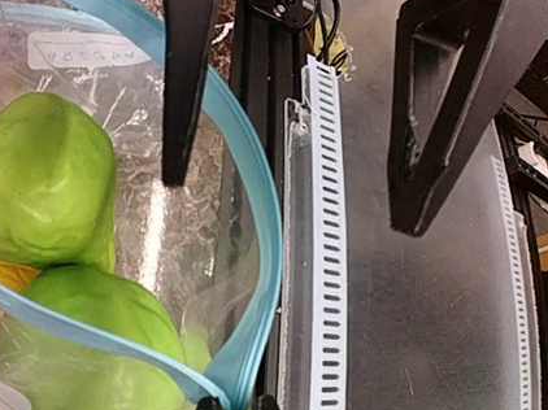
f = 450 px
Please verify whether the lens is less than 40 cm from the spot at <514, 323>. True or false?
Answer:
false
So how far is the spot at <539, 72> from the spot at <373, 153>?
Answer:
About 3.380 m, straight-line.
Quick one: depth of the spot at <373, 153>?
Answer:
Somewhere near 0.461 m.
